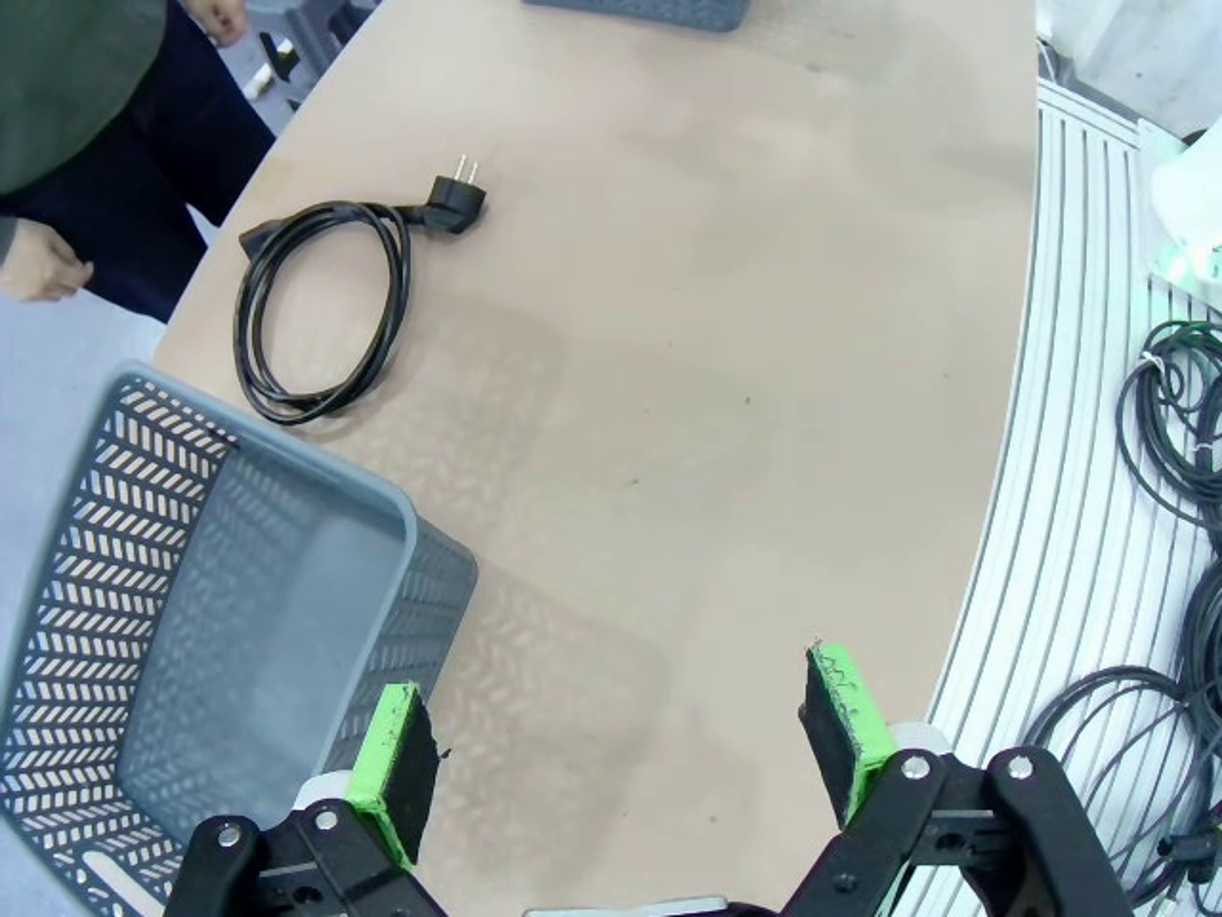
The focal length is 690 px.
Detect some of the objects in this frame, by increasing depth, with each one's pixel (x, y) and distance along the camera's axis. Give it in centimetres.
- gray plastic basket: [222, 604]; 40.3 cm
- black power cable: [455, 203]; 42.5 cm
- coiled black cable: [1179, 371]; 50.8 cm

